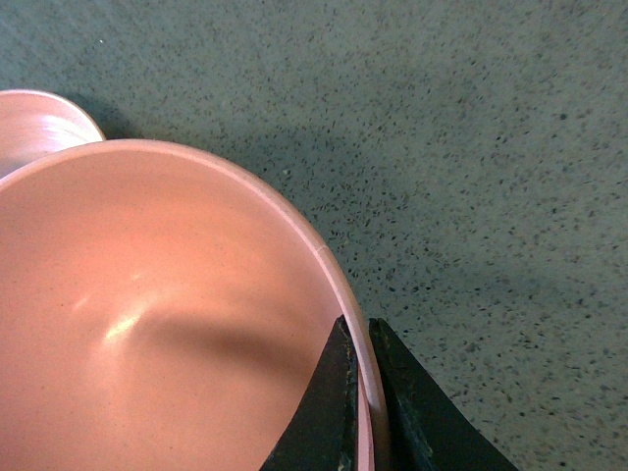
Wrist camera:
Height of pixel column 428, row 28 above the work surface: 0 mm
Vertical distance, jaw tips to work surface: 88 mm
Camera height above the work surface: 189 mm
